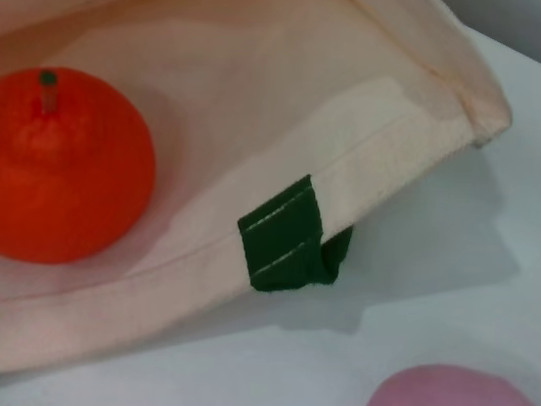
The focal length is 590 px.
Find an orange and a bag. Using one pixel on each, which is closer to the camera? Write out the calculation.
Orange: pixel (76, 153), depth ~ 22.0 cm
Bag: pixel (300, 79), depth ~ 27.1 cm
Depths: 22.0 < 27.1
Closer: orange
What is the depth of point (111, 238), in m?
0.244
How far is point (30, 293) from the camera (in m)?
0.249
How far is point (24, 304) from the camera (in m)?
0.247
